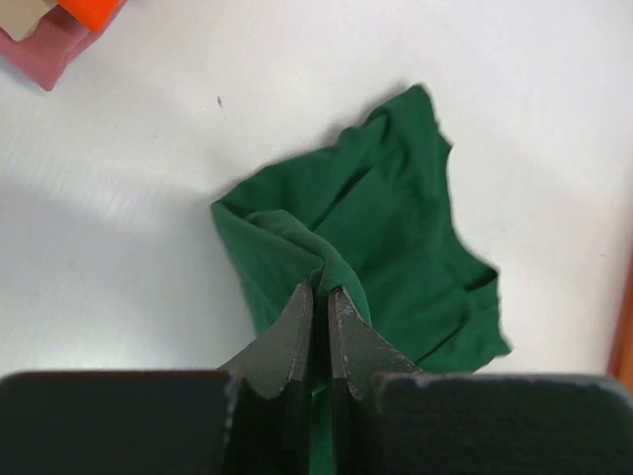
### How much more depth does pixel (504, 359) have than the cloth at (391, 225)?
Approx. 87 mm.

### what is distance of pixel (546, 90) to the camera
Approx. 483 mm.

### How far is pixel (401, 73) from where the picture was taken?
Approx. 379 mm.

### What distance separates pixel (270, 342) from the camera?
Approx. 94 mm.

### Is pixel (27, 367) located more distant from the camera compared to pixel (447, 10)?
No.

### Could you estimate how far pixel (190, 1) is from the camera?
Approx. 290 mm.

